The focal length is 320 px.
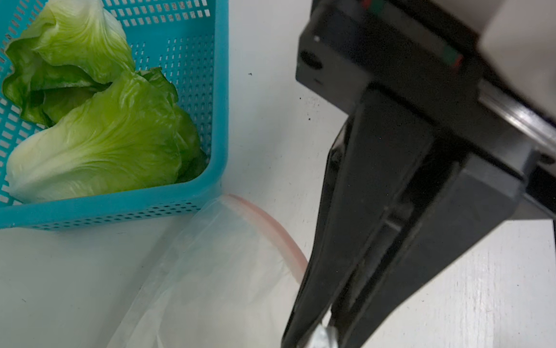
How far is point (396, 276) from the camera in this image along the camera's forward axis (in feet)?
0.301

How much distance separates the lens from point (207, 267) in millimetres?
339

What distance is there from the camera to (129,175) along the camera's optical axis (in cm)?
31.9

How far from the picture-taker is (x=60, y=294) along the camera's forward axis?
0.349 m

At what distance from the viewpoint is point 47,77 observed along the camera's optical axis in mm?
362

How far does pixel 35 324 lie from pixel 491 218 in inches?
16.18

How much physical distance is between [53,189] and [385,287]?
34.2cm

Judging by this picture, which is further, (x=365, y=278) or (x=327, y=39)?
(x=365, y=278)

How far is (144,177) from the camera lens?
31.7 centimetres

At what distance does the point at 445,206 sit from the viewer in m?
0.083

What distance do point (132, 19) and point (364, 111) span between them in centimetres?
50.9

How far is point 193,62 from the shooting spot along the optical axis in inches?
18.76

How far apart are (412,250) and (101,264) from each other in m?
0.356

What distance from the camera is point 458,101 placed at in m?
0.080

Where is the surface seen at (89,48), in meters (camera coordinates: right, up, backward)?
(-0.199, 0.124, -0.383)

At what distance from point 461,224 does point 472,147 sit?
0.020m

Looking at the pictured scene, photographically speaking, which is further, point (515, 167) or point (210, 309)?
point (210, 309)

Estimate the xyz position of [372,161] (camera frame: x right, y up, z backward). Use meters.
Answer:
(0.026, 0.003, -0.087)

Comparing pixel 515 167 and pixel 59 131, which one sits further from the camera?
pixel 59 131

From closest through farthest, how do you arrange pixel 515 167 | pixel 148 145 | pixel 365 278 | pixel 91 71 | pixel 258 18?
pixel 515 167
pixel 365 278
pixel 148 145
pixel 91 71
pixel 258 18

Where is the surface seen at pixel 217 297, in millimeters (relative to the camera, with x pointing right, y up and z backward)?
(-58, -116, -323)

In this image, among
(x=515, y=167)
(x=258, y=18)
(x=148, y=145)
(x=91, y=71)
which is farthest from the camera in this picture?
(x=258, y=18)
